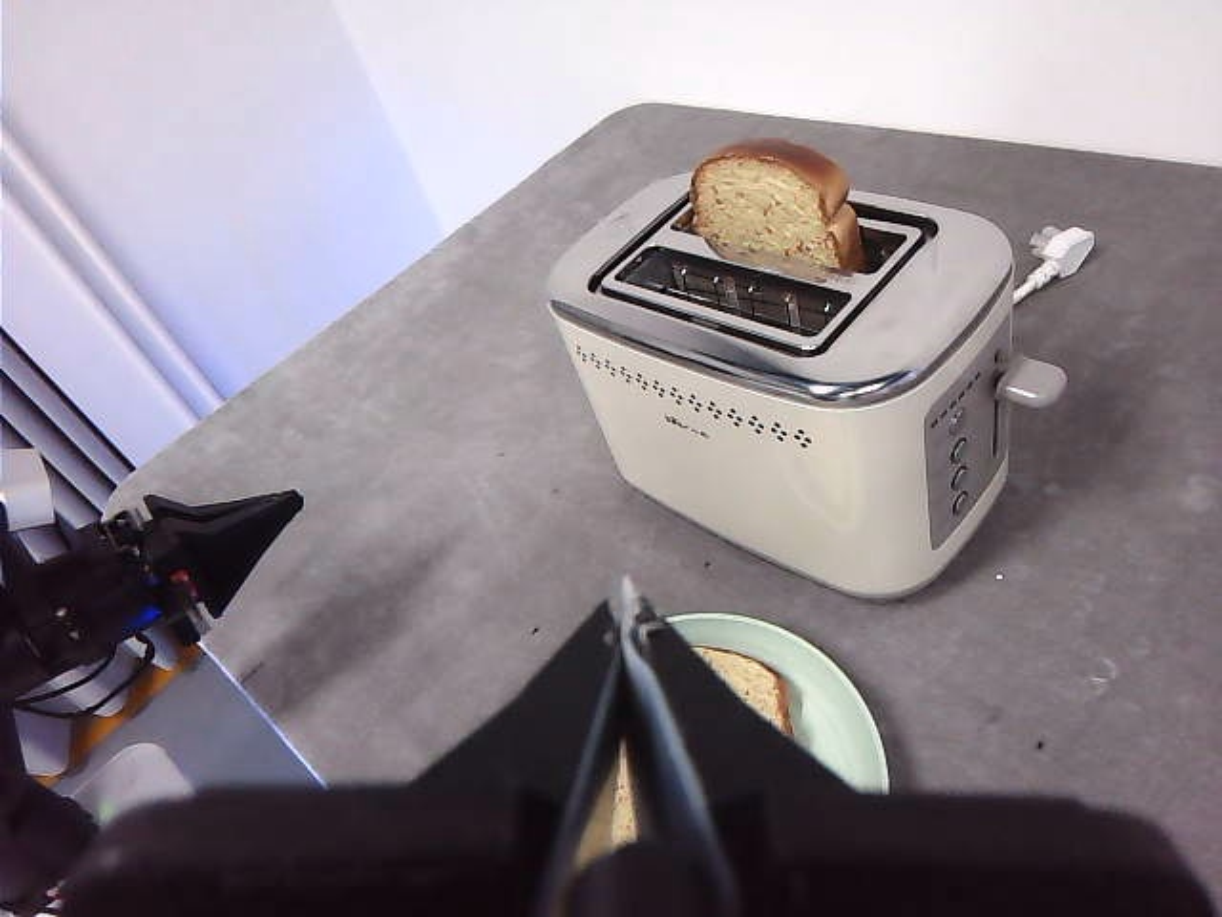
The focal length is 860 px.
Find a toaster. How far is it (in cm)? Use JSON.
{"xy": [785, 421], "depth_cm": 41.6}
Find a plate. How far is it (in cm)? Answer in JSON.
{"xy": [831, 698], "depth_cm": 47.5}
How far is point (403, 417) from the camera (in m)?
0.777
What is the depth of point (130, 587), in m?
0.482
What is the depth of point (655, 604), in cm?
56.1
